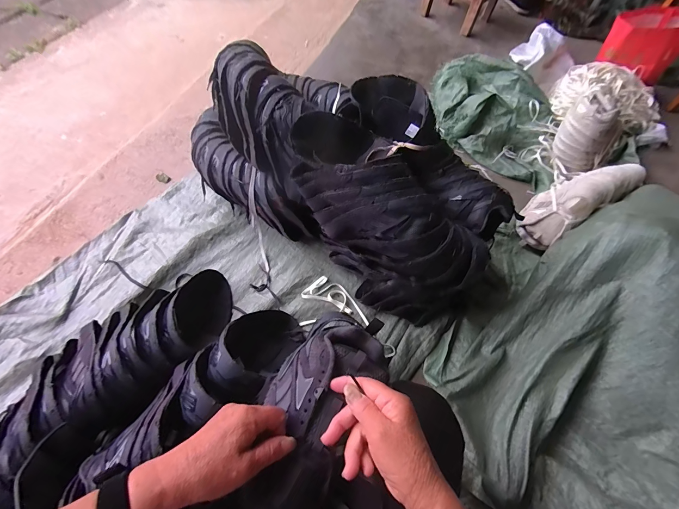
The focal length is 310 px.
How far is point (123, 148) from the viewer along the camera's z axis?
108.8 centimetres

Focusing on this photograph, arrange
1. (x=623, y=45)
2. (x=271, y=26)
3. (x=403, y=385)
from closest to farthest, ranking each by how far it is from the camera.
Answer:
(x=403, y=385) → (x=623, y=45) → (x=271, y=26)

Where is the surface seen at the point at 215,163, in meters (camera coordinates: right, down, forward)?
(-0.324, -0.239, 0.824)

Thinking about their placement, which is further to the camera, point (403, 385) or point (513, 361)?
point (513, 361)

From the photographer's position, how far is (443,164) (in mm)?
702

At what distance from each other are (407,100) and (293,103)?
26.5cm

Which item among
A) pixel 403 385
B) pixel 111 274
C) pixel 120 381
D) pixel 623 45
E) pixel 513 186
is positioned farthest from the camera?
pixel 623 45

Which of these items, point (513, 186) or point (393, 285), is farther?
point (513, 186)

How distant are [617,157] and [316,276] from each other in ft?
4.301

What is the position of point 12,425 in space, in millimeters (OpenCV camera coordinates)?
(-561, 294, 540)

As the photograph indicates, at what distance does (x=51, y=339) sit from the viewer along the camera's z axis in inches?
28.95

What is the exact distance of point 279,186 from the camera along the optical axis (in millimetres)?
771

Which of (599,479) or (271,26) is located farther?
(271,26)

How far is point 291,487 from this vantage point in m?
0.316

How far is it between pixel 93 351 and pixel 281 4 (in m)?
2.000

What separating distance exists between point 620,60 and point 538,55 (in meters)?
0.352

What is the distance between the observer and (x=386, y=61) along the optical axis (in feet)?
5.039

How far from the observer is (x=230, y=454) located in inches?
11.18

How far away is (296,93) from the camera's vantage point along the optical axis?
27.40 inches

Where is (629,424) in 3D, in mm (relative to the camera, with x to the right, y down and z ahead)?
(618, 364, 671)

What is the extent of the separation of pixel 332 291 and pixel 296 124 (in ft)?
1.399

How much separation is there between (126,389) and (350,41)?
1.696 meters

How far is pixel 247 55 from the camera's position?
69.8 cm
